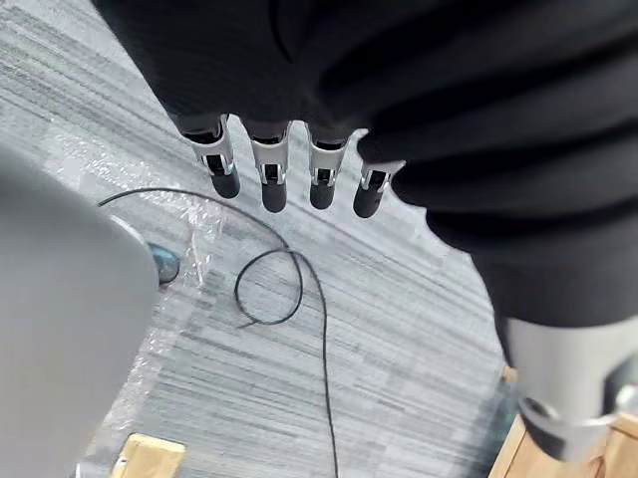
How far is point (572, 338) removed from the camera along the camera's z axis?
0.074 metres

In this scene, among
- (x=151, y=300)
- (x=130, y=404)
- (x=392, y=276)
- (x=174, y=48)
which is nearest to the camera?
(x=174, y=48)

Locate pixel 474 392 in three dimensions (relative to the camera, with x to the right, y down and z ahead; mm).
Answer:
(412, 404, 846)

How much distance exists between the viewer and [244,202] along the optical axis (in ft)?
1.947

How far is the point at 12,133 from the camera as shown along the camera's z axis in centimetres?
46.0

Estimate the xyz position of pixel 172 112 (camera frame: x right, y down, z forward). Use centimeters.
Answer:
(-4.8, -4.3, 9.5)

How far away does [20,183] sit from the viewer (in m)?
0.112

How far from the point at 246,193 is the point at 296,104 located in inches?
21.21

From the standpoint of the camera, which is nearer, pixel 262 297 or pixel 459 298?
pixel 262 297

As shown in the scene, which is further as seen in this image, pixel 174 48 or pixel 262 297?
pixel 262 297

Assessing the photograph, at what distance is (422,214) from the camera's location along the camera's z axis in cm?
72.5

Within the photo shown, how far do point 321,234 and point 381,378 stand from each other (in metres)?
0.395

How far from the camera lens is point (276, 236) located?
0.622 metres

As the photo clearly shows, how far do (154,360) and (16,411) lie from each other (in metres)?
0.516

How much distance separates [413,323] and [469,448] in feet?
1.463

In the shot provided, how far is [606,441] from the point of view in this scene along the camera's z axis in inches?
25.64

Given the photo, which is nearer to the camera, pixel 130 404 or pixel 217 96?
pixel 217 96

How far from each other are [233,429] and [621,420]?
83.7cm

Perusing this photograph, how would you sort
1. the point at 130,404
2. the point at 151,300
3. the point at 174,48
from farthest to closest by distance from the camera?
1. the point at 130,404
2. the point at 151,300
3. the point at 174,48

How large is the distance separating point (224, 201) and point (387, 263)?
15.16 inches

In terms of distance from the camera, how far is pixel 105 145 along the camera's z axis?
0.504 meters

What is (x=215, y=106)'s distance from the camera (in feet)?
0.290

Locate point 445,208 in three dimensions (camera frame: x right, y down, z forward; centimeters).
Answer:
(2.9, -1.0, 7.3)
